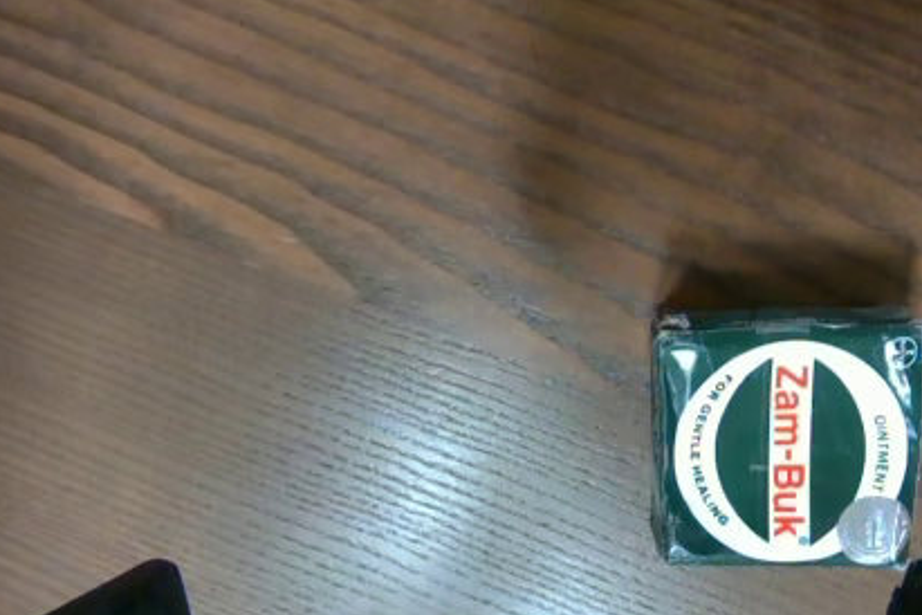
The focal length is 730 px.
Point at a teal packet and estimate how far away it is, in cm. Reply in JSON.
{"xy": [788, 389], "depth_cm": 17.3}
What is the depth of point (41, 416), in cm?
22.4
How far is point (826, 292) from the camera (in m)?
0.192
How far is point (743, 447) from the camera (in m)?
0.177
